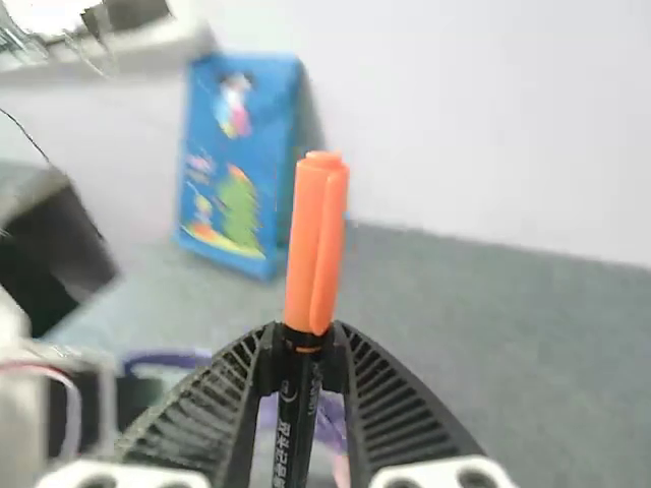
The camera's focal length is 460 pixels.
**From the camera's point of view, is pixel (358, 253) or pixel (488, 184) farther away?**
Pixel (358, 253)

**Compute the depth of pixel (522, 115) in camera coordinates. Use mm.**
Around 443 millimeters

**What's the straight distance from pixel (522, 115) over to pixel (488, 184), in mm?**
Around 86 millimeters

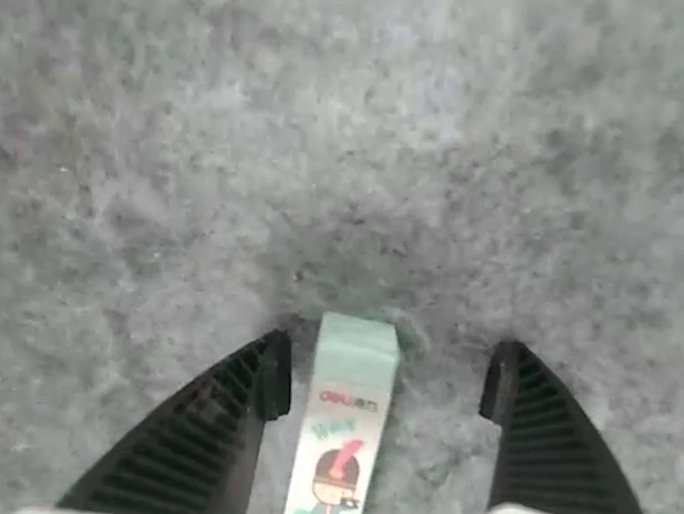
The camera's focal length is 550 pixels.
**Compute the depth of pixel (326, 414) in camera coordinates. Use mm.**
Around 109 millimeters

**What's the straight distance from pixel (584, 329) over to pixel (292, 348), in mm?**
Around 63 millimeters

